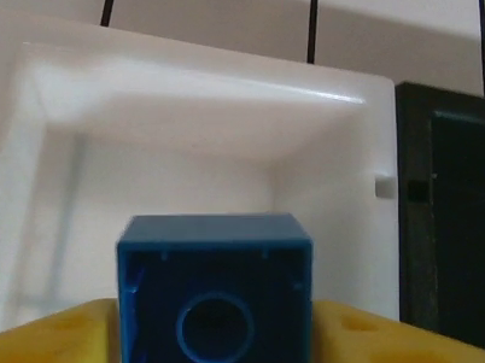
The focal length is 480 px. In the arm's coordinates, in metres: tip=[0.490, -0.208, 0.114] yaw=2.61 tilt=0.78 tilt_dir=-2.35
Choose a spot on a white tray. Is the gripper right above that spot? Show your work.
White tray: at (92, 128)
Spot straight below the gripper: (211, 323)
Gap right in the picture ~ -0.027 m
Gap up in the picture ~ 0.067 m
Picture right, in the arm's axes = (cos(yaw), sin(yaw)) = (cos(2.61), sin(2.61)) = (-0.862, 0.507)
Picture up, in the arm's axes = (-sin(yaw), cos(yaw)) = (-0.507, -0.862)
Move = gap right * picture right + gap up * picture up = -0.027 * (-0.862, 0.507) + 0.067 * (-0.507, -0.862) = (-0.011, -0.071) m
New position = tip + move = (0.490, -0.208) + (-0.011, -0.071) = (0.479, -0.279) m
Distance to move = sqrt((-0.011)**2 + (-0.071)**2) = 0.072 m
Lined up (within 0.02 m)? 0.072 >= 0.02, so no
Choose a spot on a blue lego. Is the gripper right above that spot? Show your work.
Blue lego: at (215, 286)
Spot straight below the gripper: (211, 323)
Gap right in the picture ~ -0.002 m
Gap up in the picture ~ 0.007 m
Picture right, in the arm's axes = (cos(yaw), sin(yaw)) = (cos(2.61), sin(2.61)) = (-0.862, 0.507)
Picture up, in the arm's axes = (-sin(yaw), cos(yaw)) = (-0.507, -0.862)
Move = gap right * picture right + gap up * picture up = -0.002 * (-0.862, 0.507) + 0.007 * (-0.507, -0.862) = (-0.002, -0.007) m
New position = tip + move = (0.490, -0.208) + (-0.002, -0.007) = (0.488, -0.215) m
Distance to move = sqrt((-0.002)**2 + (-0.007)**2) = 0.007 m
Lined up (within 0.02 m)? 0.007 < 0.02, so yes
